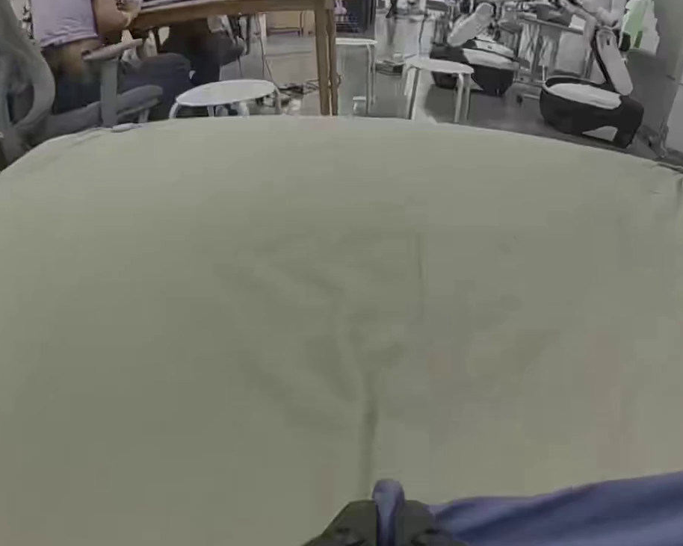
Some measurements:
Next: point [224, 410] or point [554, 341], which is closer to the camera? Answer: point [224, 410]
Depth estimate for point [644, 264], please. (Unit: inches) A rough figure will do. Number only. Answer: 17
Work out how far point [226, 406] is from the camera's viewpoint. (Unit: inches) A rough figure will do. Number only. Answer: 11
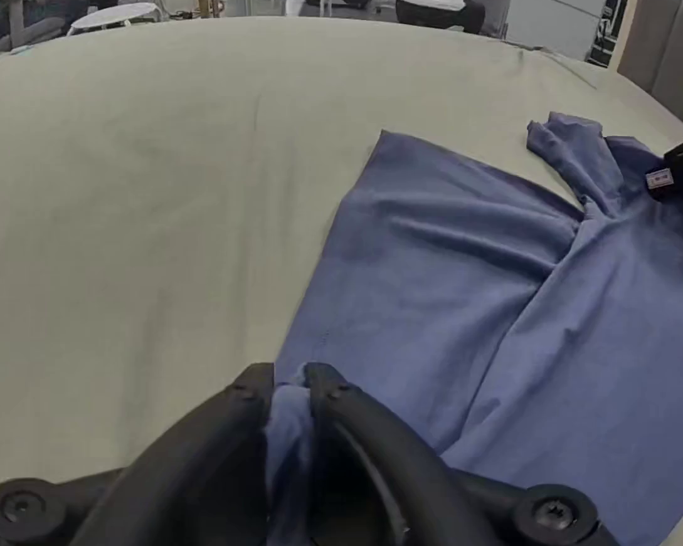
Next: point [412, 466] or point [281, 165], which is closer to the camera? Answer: point [412, 466]
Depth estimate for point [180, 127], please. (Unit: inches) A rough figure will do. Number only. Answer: 12
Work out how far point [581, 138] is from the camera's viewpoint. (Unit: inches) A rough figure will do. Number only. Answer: 13
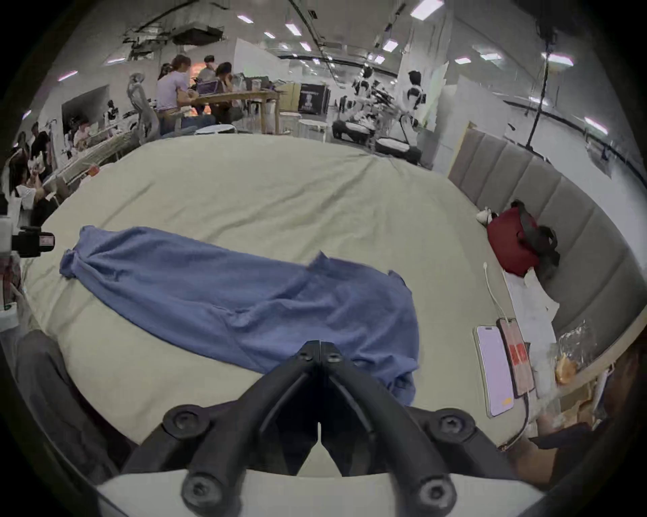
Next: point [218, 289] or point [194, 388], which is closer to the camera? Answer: point [194, 388]
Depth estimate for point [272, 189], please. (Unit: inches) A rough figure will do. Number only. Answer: 16
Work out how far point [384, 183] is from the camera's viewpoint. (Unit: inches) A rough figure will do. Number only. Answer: 23
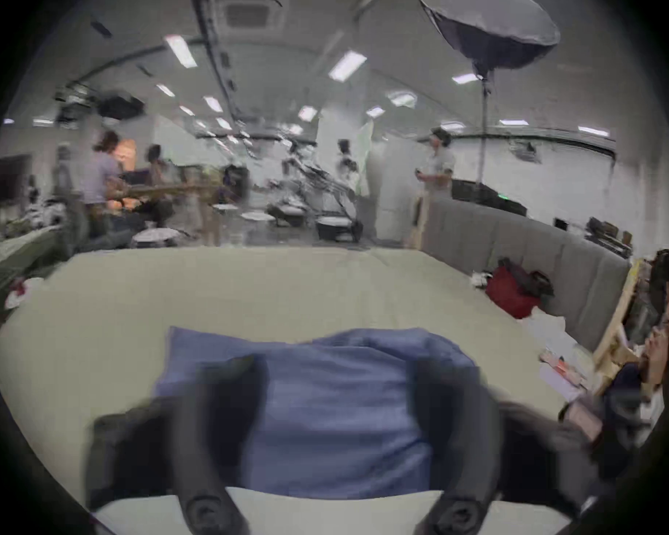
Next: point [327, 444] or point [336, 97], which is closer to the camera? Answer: point [327, 444]
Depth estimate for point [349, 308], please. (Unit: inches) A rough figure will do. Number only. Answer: 20
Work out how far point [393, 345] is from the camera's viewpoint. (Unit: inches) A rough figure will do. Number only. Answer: 14
